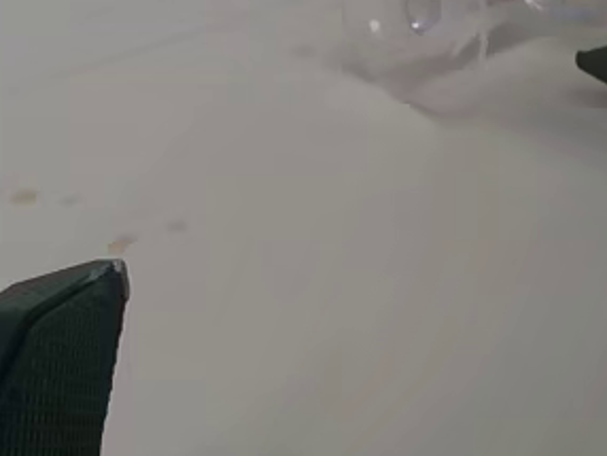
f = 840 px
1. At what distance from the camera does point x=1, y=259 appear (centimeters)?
22.7 centimeters.
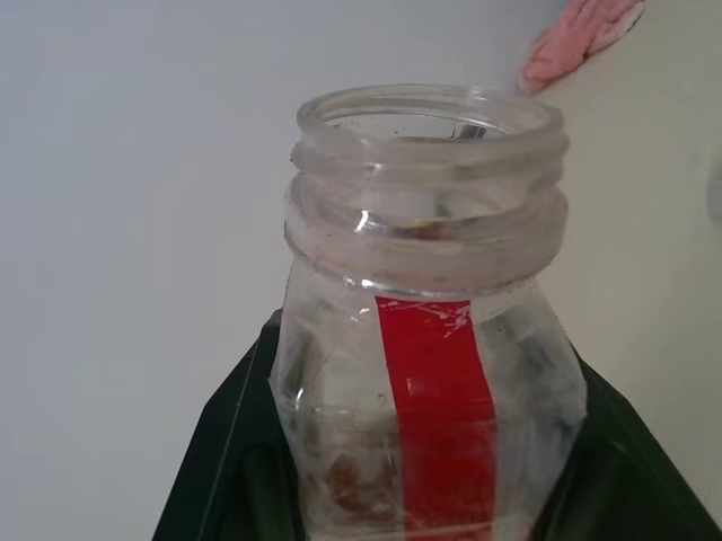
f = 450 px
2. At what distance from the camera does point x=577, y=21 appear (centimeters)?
55.5 centimeters.
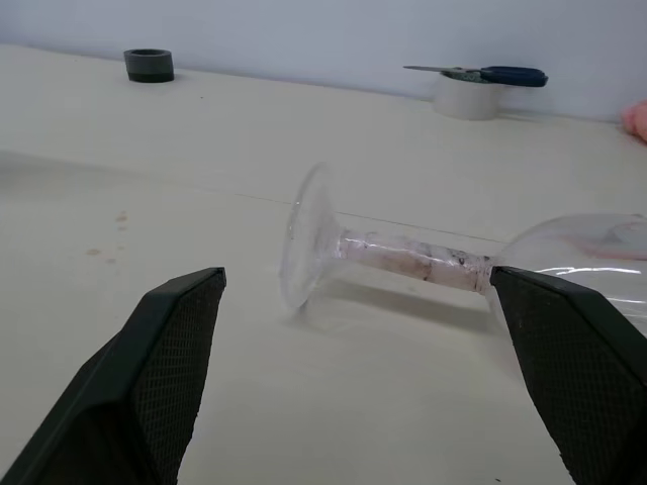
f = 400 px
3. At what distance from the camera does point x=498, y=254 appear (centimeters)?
21.3 centimeters.
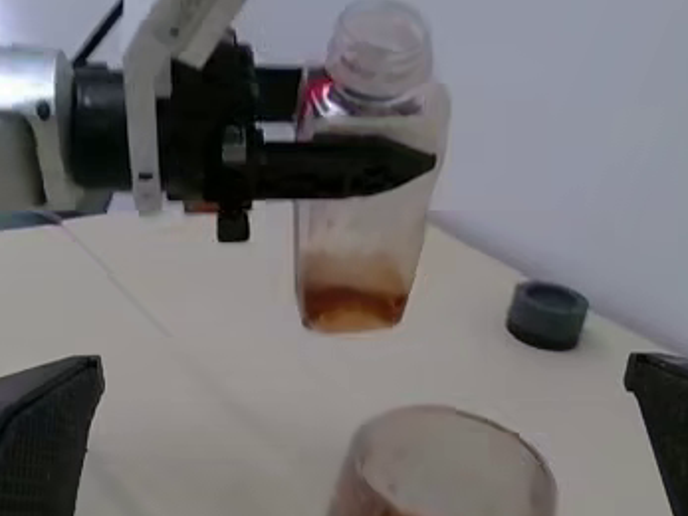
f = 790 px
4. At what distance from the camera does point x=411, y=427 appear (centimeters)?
23.8 centimeters.
